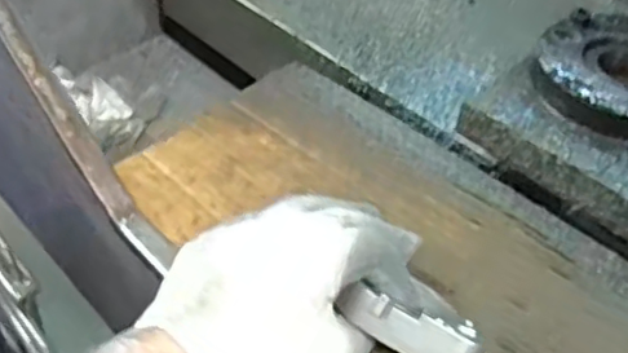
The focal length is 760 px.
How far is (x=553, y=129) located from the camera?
0.479 meters

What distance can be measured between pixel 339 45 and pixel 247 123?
0.130 m

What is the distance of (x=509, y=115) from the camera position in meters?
0.488

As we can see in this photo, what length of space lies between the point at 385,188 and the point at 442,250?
56 millimetres

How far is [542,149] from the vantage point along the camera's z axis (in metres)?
0.472

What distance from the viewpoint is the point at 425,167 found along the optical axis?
1.663 feet

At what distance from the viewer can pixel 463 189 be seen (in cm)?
49.2

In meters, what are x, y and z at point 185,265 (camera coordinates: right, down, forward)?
(-0.065, 0.045, 0.382)

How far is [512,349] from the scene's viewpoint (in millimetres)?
418

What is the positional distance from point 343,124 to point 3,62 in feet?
0.753

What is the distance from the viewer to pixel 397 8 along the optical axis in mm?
656

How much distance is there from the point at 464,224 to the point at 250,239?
0.150 m

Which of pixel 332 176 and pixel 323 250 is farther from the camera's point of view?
pixel 332 176

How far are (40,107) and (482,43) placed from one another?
36.6 centimetres

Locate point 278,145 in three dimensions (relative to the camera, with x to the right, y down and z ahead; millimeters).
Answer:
(-25, -21, 520)

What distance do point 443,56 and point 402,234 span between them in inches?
9.35

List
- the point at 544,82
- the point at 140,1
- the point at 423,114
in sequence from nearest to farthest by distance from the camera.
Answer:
the point at 544,82 < the point at 423,114 < the point at 140,1

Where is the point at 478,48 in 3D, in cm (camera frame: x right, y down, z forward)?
(13.2, -10.4, 63.1)

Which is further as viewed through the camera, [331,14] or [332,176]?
[331,14]

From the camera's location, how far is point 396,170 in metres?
0.503

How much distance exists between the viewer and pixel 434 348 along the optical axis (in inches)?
14.59

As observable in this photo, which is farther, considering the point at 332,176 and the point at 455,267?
the point at 332,176

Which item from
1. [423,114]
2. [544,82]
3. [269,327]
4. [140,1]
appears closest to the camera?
[269,327]
